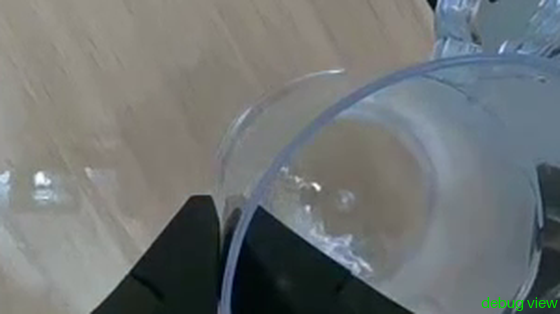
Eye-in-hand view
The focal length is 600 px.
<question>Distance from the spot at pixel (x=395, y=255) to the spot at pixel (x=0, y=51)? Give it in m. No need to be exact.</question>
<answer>Approx. 0.12 meters.</answer>
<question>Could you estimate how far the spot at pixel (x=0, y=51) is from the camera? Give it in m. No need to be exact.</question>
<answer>Approx. 0.15 meters.</answer>
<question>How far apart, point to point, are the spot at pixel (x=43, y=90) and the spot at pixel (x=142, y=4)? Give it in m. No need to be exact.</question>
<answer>Approx. 0.04 meters.</answer>
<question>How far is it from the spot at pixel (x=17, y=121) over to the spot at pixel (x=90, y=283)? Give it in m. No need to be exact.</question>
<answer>Approx. 0.05 meters.</answer>
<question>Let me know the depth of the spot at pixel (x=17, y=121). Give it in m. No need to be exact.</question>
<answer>Approx. 0.16 meters.</answer>
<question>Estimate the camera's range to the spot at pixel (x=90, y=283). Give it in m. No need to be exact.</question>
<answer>Approx. 0.17 meters.</answer>
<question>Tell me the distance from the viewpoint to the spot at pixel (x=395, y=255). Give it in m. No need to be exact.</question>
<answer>Approx. 0.17 meters.</answer>
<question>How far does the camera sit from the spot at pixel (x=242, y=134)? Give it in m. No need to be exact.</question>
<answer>Approx. 0.17 meters.</answer>
